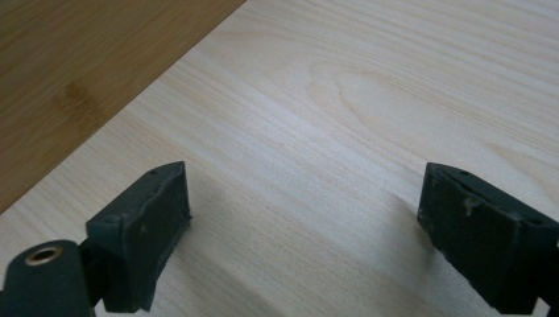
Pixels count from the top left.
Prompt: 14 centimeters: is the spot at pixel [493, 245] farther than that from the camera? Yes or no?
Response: No

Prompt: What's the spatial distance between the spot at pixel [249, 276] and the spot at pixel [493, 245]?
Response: 6.7 centimeters

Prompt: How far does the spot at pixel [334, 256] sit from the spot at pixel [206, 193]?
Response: 5.1 centimeters

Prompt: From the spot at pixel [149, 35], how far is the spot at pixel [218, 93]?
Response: 3.6 centimeters

